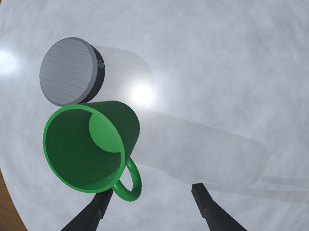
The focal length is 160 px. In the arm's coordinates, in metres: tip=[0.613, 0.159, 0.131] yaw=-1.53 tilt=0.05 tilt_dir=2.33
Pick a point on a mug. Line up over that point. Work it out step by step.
Mug: at (93, 146)
Spot straight below the gripper: (153, 161)
Offset right in the image ≈ -0.075 m
Offset up in the image ≈ 0.023 m
Image right, in the arm's axes = (cos(yaw), sin(yaw)) = (cos(-1.53), sin(-1.53)) = (0.041, -0.999)
Image up, in the arm's axes = (-sin(yaw), cos(yaw)) = (0.999, 0.041)
Move = offset right × image right + offset up × image up = -0.075 × (0.041, -0.999) + 0.023 × (0.999, 0.041) = (0.020, 0.076) m
New position = tip + move = (0.613, 0.159) + (0.020, 0.076) = (0.633, 0.235) m
Distance to move = √(0.020² + 0.076²) = 0.079 m
Already lined up (within 0.02 m)? 0.079 ≥ 0.02, so no
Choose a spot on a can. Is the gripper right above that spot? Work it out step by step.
Can: at (71, 72)
Spot straight below the gripper: (153, 161)
Offset right in the image ≈ -0.091 m
Offset up in the image ≈ 0.114 m
Image right, in the arm's axes = (cos(yaw), sin(yaw)) = (cos(-1.53), sin(-1.53)) = (0.041, -0.999)
Image up, in the arm's axes = (-sin(yaw), cos(yaw)) = (0.999, 0.041)
Move = offset right × image right + offset up × image up = -0.091 × (0.041, -0.999) + 0.114 × (0.999, 0.041) = (0.110, 0.096) m
New position = tip + move = (0.613, 0.159) + (0.110, 0.096) = (0.723, 0.255) m
Distance to move = √(0.110² + 0.096²) = 0.146 m
Lined up (within 0.02 m)? 0.146 ≥ 0.02, so no
